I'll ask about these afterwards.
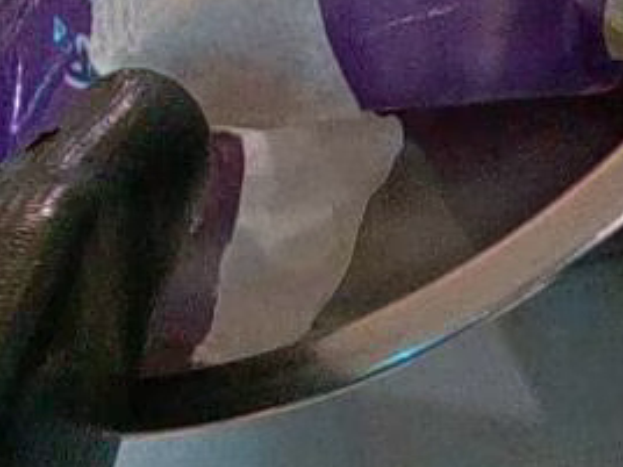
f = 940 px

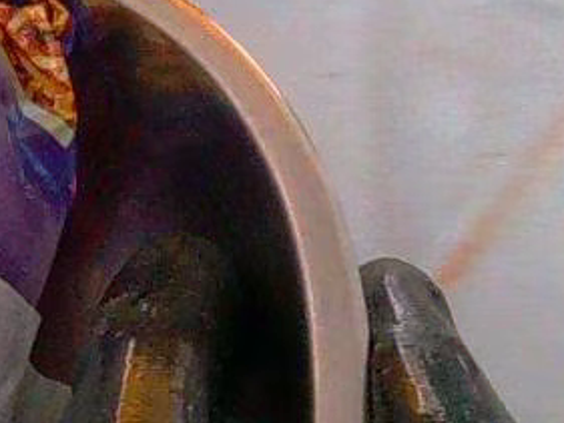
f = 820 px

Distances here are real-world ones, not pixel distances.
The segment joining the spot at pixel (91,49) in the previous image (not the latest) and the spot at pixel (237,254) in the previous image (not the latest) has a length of 0.03 m.
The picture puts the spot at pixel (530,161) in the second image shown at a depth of 0.13 m.
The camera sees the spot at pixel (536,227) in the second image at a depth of 0.12 m.
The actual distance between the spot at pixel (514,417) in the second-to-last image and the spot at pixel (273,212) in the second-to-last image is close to 0.04 m.
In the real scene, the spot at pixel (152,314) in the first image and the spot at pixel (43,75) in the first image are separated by 0.04 m, point to point.
